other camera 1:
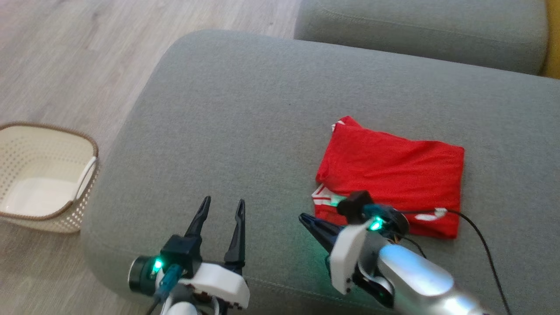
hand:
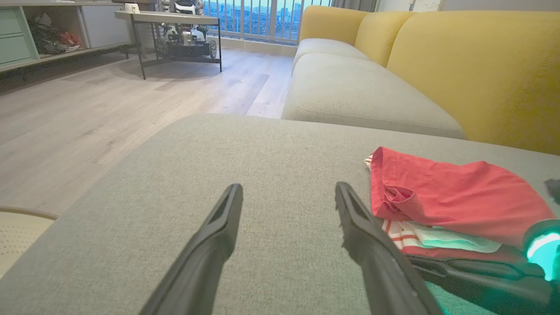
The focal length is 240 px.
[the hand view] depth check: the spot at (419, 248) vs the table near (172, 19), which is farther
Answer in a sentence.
Of the spot at (419, 248) and the table near (172, 19), the more remote from the camera is the table near (172, 19).
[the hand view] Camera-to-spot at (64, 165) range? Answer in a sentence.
From where the picture was taken, the spot at (64, 165) is about 91.7 centimetres away.
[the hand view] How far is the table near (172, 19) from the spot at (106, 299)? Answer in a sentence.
The spot at (106, 299) lies at a distance from the table near (172, 19) of about 202.2 centimetres.
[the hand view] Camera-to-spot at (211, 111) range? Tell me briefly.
The spot at (211, 111) sits 143.7 centimetres from the camera.
